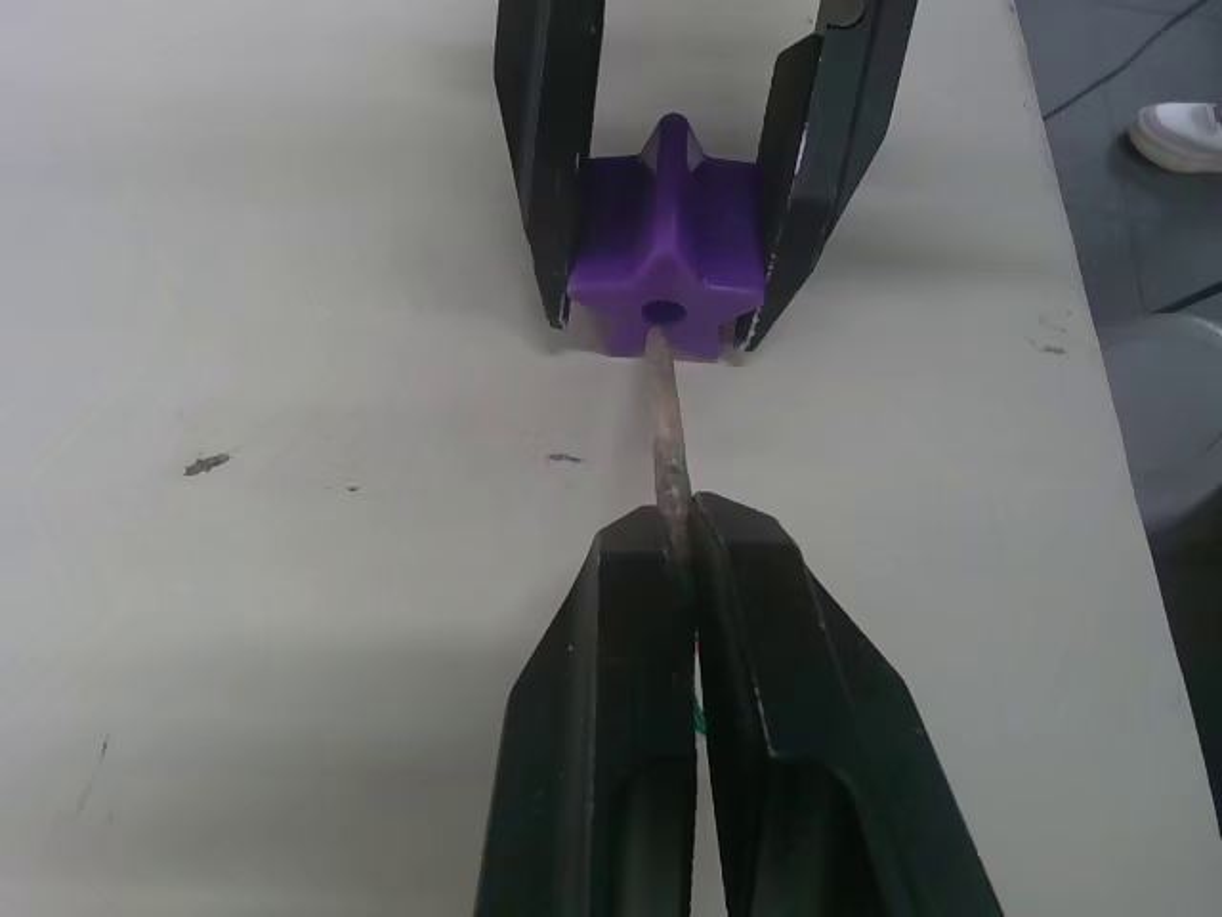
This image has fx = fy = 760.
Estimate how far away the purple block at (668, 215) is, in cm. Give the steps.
True size ≈ 3.3 cm
Edges: (666, 323), (671, 114)
Size in the image = √((671 - 666)² + (323 - 114)²) = 209 px
Depth = focal length · true size / size in the image = 760 · 3.3 / 209 = 12.0 cm
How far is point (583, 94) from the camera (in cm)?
10.7
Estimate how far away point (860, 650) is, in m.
0.068
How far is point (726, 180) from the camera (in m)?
0.125
